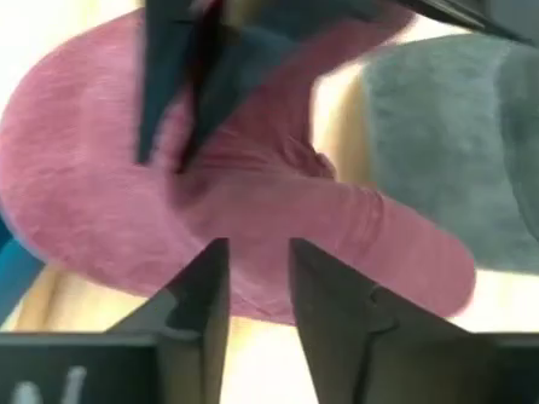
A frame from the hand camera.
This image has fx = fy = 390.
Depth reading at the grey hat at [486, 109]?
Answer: 237 mm
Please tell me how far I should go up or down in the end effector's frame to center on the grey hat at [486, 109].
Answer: up by 21 mm
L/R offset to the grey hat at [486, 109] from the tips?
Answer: right by 149 mm
